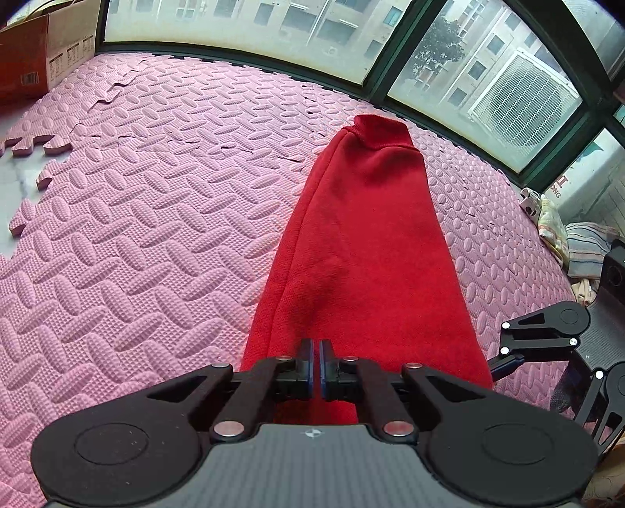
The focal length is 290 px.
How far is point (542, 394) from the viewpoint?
247mm

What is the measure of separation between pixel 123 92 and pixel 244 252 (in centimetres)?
30.2

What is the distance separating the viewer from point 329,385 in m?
0.10

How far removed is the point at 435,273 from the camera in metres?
0.22

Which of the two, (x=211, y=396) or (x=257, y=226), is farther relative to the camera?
(x=257, y=226)

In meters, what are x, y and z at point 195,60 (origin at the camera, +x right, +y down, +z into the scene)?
(-0.203, -0.366, 0.364)

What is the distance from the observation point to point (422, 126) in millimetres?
557

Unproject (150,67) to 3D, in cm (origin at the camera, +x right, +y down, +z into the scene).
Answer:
(-25.3, -32.2, 30.9)

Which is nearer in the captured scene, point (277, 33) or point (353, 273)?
point (353, 273)

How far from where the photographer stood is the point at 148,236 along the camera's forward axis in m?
0.18

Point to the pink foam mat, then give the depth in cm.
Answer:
(136,235), 17.6 cm

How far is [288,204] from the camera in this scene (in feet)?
0.81

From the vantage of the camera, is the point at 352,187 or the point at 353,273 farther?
the point at 352,187

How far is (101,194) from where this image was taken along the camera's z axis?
180mm

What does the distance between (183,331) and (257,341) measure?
0.05 metres

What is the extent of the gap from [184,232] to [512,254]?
0.46 m

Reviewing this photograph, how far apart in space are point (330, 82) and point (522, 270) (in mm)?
488

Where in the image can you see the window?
[488,78]

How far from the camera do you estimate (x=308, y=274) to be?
0.590 feet
